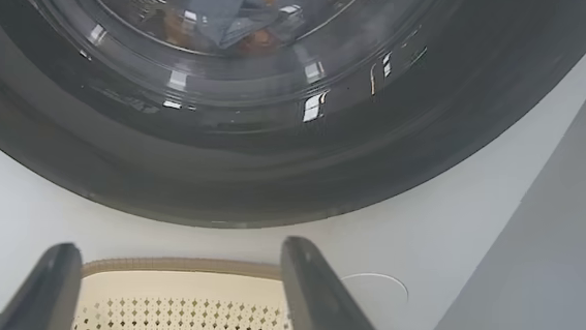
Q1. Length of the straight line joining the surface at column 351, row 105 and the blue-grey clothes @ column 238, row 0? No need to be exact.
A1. 132 mm

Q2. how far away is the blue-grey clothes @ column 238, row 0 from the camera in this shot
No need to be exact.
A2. 412 mm

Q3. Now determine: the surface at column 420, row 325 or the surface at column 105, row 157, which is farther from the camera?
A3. The surface at column 420, row 325

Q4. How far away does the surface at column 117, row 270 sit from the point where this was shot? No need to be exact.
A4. 447 mm

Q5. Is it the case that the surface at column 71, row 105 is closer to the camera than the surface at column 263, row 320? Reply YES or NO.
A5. YES

